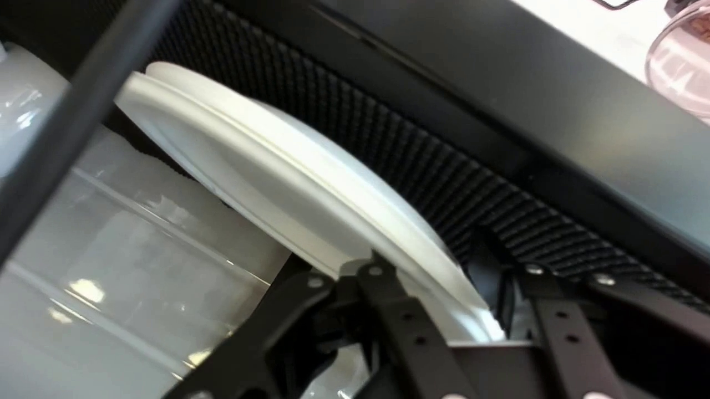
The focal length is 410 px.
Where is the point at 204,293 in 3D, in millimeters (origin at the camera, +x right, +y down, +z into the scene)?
(-154, 93, 412)

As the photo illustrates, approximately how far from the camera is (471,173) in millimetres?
157

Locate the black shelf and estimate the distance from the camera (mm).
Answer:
(444, 165), 163 mm

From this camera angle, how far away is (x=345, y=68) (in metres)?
0.147

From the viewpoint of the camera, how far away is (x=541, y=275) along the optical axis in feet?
0.403

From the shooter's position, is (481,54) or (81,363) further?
(81,363)

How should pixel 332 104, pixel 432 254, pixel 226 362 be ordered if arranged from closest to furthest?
pixel 226 362
pixel 432 254
pixel 332 104

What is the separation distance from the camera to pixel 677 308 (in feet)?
0.342

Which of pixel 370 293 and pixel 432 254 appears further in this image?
pixel 432 254

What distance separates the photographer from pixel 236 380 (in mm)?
83

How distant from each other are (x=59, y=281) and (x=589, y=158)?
45.0cm

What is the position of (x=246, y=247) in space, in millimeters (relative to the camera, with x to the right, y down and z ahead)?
(-116, 48, 430)

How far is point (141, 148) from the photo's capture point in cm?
41.4

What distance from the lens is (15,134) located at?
0.354 m

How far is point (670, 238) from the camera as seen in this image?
133mm

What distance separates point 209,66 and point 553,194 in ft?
0.533

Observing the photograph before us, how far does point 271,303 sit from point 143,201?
370 mm

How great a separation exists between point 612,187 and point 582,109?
0.028 m
